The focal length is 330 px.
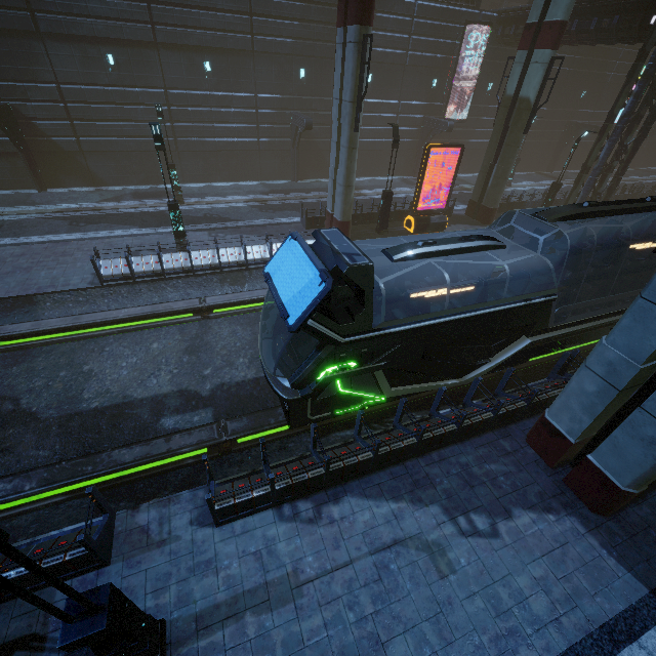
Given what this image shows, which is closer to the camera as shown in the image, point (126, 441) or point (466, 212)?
point (126, 441)

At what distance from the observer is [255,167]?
87.6 ft

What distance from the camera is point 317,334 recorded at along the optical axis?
6.60 m

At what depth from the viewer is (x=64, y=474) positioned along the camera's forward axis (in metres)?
7.91

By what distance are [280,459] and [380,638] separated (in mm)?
4217

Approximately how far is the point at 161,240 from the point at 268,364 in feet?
42.3

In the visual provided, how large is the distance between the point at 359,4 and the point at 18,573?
1923 centimetres

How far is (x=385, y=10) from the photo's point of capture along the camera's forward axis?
23.4 metres

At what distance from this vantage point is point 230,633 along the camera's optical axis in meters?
5.62

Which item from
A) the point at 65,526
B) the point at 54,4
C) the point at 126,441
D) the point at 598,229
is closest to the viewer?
the point at 65,526

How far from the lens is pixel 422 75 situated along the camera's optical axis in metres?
27.0

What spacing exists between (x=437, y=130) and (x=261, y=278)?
73.9 feet

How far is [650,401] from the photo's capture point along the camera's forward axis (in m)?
6.10

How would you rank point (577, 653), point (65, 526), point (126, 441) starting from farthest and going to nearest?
point (126, 441), point (65, 526), point (577, 653)

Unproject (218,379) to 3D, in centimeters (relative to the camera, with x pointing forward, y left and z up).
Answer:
(1151, 383, -182)

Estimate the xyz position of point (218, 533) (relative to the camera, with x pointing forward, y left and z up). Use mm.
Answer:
(6801, 2263, -4261)

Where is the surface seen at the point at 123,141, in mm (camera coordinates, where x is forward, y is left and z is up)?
(22578, 14076, 12806)

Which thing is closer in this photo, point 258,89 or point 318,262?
point 318,262

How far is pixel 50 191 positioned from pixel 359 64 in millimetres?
22036

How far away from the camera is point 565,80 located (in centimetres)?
3191

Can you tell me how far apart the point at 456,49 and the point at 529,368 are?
2792 centimetres

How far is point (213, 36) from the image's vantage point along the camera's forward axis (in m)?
21.0

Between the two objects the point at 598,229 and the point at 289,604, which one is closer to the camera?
the point at 289,604
